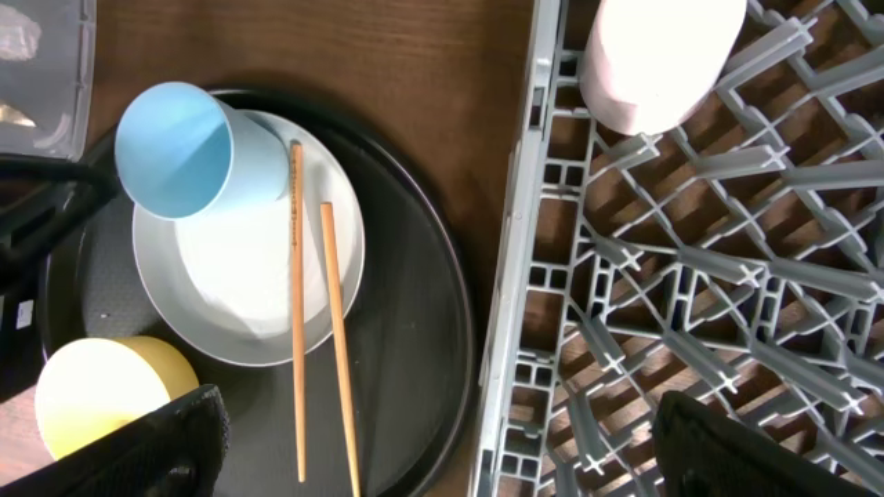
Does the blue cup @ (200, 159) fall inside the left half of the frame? Yes
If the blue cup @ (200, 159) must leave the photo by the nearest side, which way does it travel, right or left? Left
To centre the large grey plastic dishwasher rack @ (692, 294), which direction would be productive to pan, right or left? Right
